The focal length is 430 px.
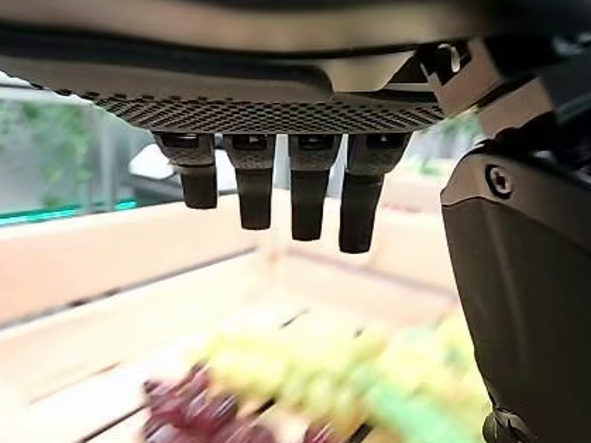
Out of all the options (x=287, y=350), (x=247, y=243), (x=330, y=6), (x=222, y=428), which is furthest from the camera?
(x=247, y=243)

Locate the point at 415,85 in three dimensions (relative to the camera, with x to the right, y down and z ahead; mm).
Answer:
(20, -22, 74)

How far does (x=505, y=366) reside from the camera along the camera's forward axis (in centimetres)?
8.2

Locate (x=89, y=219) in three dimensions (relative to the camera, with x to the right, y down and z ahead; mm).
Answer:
(-156, -2, 319)

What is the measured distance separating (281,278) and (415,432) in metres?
0.256

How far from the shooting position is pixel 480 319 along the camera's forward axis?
0.083 meters

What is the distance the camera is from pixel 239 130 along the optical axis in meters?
0.094

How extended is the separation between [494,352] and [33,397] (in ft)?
1.046

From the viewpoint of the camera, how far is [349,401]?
30.4 cm

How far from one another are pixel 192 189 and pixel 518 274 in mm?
100

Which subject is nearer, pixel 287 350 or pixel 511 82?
pixel 511 82

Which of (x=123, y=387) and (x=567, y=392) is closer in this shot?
(x=567, y=392)

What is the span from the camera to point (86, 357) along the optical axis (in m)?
0.315

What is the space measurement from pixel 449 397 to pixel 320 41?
0.285 metres

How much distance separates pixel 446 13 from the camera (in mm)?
55

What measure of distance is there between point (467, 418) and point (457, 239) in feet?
0.799

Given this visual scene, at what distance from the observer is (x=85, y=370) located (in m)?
0.315

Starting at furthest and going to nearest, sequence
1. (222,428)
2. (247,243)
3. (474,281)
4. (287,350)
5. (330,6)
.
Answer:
(247,243), (287,350), (222,428), (474,281), (330,6)

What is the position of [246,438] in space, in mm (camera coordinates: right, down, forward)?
(-28, 125, 236)

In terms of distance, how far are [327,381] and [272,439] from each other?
0.296 ft

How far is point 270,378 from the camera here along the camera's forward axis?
1.069 feet

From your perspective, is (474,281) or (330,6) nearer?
(330,6)

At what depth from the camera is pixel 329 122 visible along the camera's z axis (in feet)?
0.282
